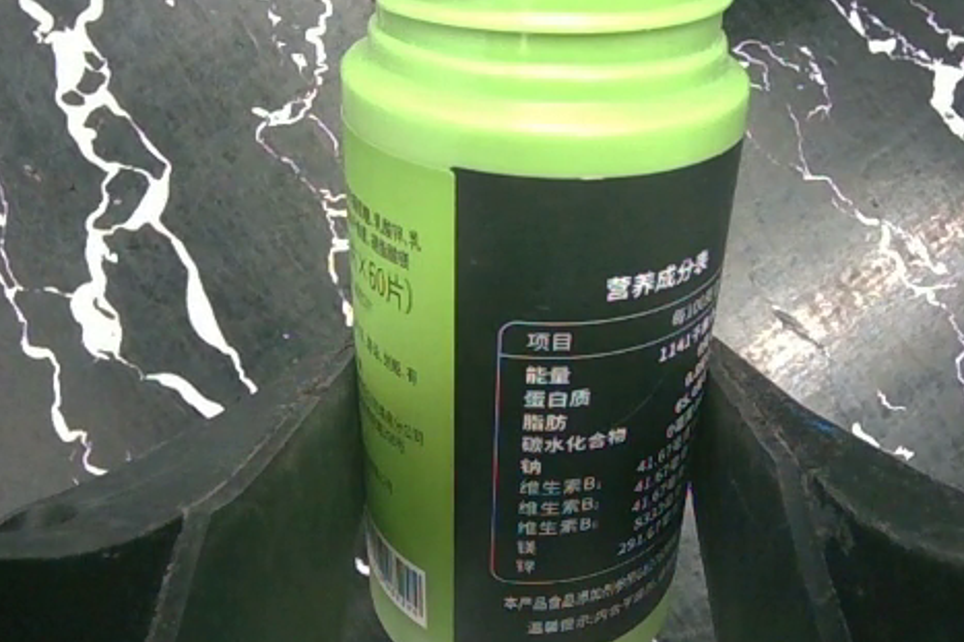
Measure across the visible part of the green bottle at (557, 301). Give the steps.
Actual size ≈ 4.4 cm
Edge pixels: (354, 301), (717, 301)
Size in the image = 717 − 354 = 363 px
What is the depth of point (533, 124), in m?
0.088
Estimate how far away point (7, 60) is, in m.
0.241
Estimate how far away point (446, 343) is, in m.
0.101
